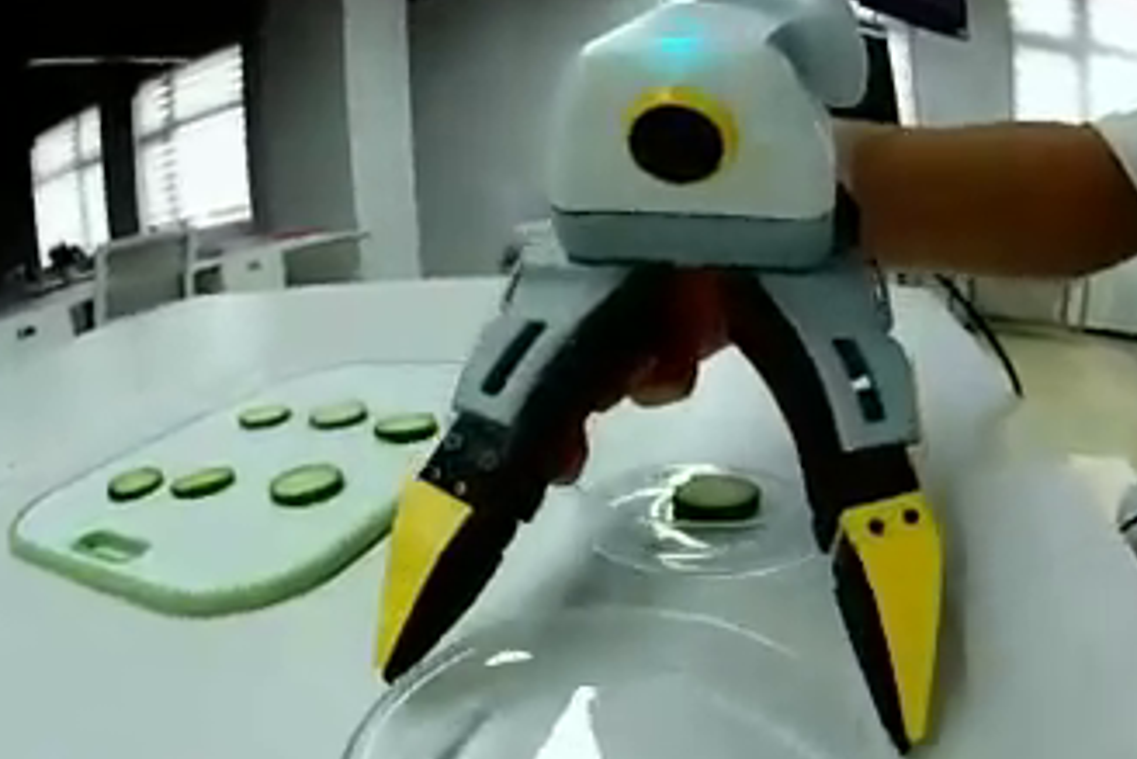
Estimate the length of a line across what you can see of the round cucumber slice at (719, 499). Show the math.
Physical size ≈ 3.1 cm
Endpoints: (674, 499), (760, 499)
Apparent size = 760 - 674 = 86 px
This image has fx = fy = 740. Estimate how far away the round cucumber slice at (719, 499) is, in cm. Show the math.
Distance = focal length · physical size / apparent size = 740 · 3.1 / 86 = 26.7 cm
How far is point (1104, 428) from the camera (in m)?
2.460
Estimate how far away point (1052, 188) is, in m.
0.252
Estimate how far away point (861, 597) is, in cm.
15.4
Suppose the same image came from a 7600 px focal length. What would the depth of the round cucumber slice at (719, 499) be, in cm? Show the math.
Distance = focal length · physical size / apparent size = 7600 · 3.1 / 86 = 274.0 cm
